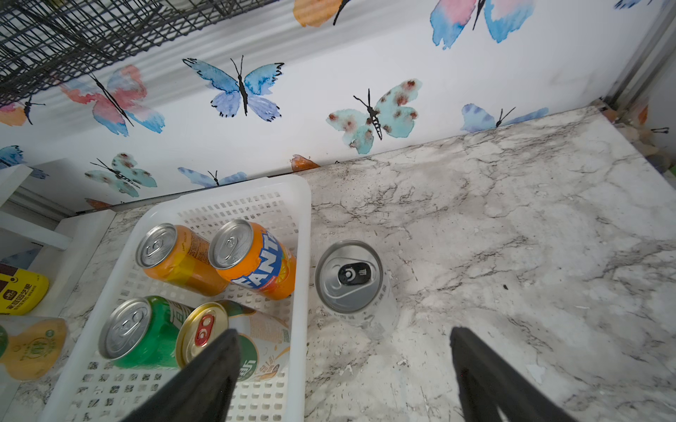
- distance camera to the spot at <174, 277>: 11 in
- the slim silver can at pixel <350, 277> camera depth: 7 in
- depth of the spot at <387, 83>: 14 in
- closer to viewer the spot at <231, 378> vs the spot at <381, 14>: the spot at <231, 378>
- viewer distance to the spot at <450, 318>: 11 in
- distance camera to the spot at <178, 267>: 11 in
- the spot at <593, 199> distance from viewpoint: 12 in
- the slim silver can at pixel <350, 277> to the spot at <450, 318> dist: 7 in
